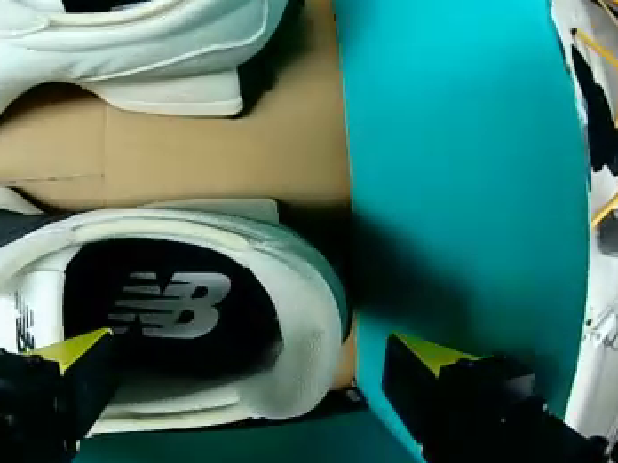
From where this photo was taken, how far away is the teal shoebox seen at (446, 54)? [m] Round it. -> 0.12 m
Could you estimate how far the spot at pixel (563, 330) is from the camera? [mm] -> 79 mm
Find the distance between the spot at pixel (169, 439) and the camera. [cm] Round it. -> 16 cm
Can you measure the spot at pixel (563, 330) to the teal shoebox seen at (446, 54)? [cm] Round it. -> 10 cm
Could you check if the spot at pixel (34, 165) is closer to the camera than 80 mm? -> No
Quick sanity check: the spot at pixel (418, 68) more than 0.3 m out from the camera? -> No
